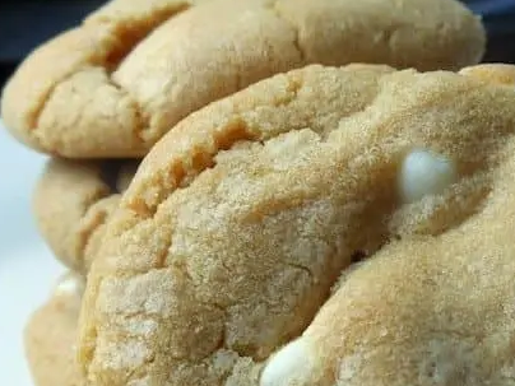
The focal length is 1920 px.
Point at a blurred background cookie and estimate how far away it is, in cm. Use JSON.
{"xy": [212, 57], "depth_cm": 28.6}
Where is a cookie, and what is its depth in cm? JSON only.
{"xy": [423, 364], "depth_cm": 25.0}
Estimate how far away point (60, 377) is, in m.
0.292
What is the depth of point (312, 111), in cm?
26.2
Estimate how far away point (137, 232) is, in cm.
25.4
